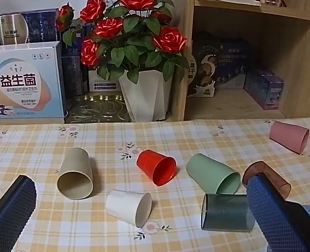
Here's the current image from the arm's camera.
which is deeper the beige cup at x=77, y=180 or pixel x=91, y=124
pixel x=91, y=124

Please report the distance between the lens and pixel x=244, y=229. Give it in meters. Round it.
0.43 m

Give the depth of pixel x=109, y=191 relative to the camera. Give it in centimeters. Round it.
53 cm

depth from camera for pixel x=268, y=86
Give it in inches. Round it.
35 in

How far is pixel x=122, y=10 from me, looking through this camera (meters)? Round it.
0.55 m

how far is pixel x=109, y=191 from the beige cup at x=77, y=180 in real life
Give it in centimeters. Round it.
7 cm

